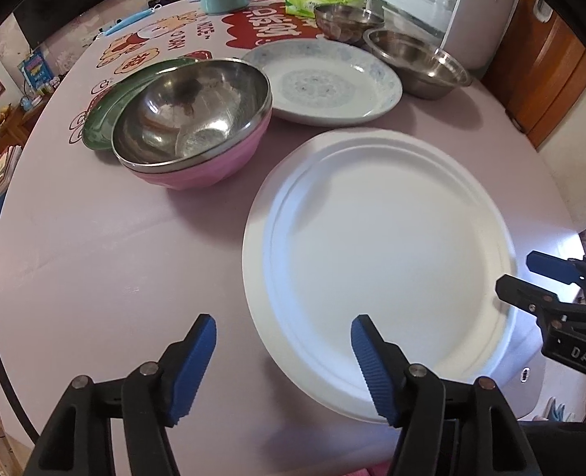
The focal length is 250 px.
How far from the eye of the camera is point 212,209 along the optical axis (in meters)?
0.189

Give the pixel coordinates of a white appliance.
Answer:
[426,8]

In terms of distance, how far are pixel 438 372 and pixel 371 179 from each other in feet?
0.525

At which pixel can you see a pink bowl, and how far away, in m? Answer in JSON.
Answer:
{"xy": [191, 119], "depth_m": 0.182}

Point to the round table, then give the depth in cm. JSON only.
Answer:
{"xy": [96, 273], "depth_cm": 16.5}

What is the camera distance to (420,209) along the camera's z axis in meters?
0.193

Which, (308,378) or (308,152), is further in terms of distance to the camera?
(308,152)

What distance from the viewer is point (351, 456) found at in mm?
120

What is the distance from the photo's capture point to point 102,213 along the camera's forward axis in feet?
0.616

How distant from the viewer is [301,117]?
193 mm

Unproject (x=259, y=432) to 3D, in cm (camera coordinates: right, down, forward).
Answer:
(-2.0, 12.5, 12.7)

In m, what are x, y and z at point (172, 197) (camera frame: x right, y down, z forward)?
(-0.100, -0.035, 0.193)

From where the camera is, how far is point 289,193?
0.585 ft

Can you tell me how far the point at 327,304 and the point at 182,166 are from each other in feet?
0.409

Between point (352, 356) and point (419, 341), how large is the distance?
0.051m

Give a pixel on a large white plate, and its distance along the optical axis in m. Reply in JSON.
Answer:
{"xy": [381, 264], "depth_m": 0.174}

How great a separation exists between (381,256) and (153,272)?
169 millimetres

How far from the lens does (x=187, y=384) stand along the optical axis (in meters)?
0.072

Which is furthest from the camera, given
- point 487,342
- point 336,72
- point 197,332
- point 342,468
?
point 336,72

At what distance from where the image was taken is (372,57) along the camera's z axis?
0.242 m

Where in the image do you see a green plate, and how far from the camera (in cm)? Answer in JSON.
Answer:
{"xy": [116, 107], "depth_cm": 24.1}

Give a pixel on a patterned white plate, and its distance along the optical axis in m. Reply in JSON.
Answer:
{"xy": [332, 86], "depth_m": 0.246}

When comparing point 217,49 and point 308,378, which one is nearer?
point 308,378
